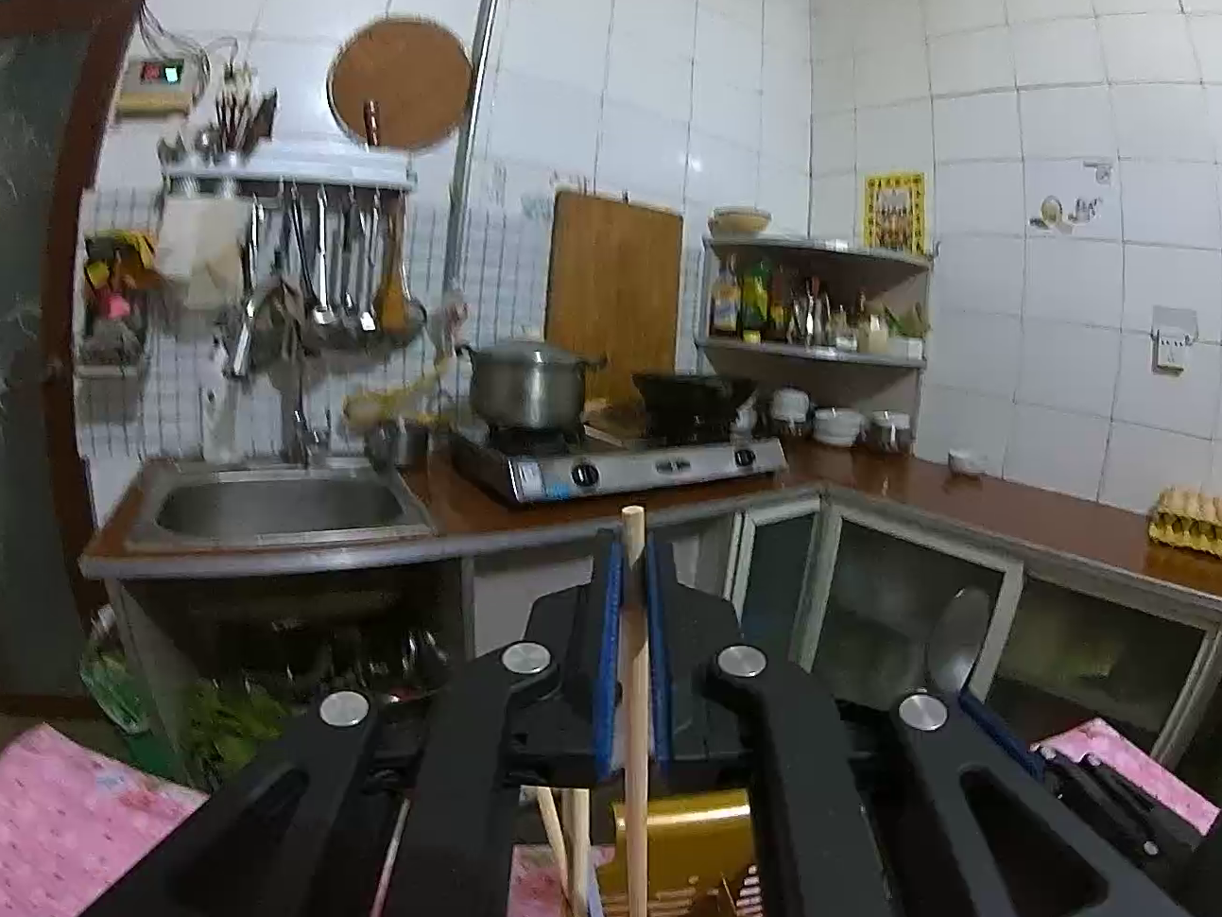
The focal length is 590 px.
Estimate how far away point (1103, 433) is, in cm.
123.9
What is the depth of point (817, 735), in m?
0.063
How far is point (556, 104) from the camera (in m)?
1.441
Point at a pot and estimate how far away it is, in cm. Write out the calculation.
Pixel: (524, 384)
Endpoints: (525, 429), (532, 340)
Size in pixels = sqrt((532 - 525)^2 + (429 - 340)^2) = 89 px
Real size: about 17.5 cm
Depth = focal length * real size / size in pixels = 590 * 17.5 / 89 = 116.0 cm
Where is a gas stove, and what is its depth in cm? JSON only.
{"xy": [529, 469], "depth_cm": 100.4}
